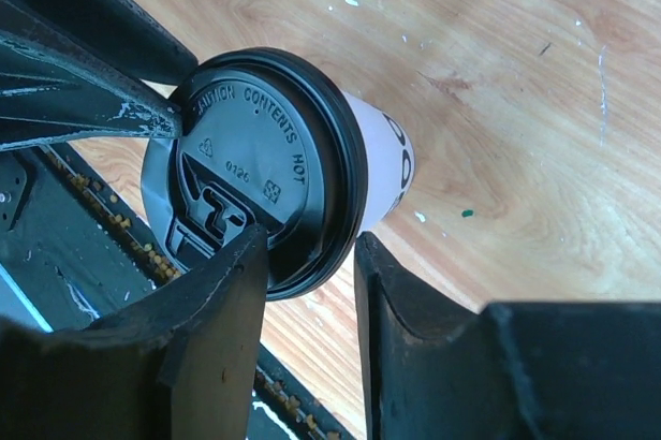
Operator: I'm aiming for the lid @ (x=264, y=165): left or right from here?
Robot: left
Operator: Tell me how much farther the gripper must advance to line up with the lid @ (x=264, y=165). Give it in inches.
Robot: about 0.7 in
